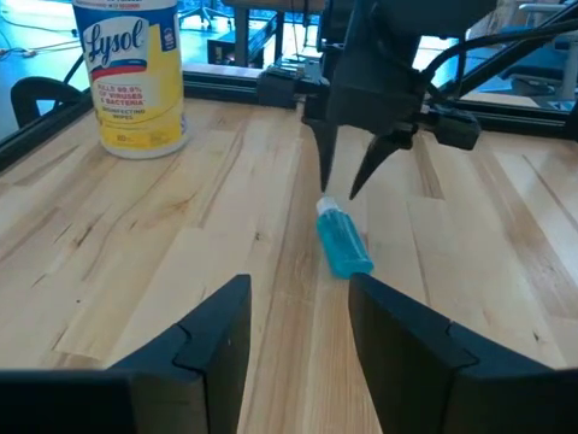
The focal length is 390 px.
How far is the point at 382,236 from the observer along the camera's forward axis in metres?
0.38

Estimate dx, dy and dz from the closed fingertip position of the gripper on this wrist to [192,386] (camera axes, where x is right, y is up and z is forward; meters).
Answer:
(-0.017, -0.002, -0.060)

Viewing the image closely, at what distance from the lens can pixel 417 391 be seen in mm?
70

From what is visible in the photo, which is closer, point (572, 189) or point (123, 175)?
point (123, 175)

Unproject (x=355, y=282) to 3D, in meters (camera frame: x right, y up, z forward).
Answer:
(0.017, -0.017, 0.101)

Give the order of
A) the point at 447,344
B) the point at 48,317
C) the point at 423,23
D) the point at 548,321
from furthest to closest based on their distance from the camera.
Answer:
1. the point at 548,321
2. the point at 48,317
3. the point at 423,23
4. the point at 447,344

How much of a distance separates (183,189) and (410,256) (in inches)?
9.36

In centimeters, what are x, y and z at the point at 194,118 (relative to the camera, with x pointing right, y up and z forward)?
(-13.8, 14.3, 56.3)

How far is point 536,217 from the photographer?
424mm

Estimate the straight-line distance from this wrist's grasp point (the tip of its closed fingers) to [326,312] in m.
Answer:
0.20

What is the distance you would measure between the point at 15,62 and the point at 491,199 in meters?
4.22

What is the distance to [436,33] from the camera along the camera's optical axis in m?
0.23

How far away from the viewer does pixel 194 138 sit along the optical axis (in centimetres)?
51.3

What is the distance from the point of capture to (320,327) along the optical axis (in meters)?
0.28

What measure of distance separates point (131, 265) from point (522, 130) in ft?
1.91

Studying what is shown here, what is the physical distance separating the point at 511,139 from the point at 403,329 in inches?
24.01

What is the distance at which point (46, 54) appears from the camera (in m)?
3.58

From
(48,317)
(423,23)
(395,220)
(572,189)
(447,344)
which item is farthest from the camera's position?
(572,189)

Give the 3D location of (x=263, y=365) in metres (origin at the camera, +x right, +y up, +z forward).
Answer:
(-0.017, -0.098, 0.256)

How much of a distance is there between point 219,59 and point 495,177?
7.221ft

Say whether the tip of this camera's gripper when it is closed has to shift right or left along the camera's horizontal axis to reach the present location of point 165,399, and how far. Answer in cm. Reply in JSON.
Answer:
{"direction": "left", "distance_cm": 1.7}

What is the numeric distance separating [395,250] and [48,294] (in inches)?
11.49

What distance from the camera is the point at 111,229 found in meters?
0.35

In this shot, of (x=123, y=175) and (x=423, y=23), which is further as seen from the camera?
(x=123, y=175)

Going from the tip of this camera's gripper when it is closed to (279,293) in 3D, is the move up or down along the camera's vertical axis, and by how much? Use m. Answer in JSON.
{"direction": "down", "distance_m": 0.040}

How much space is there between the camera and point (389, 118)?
0.928ft

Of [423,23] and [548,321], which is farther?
[548,321]
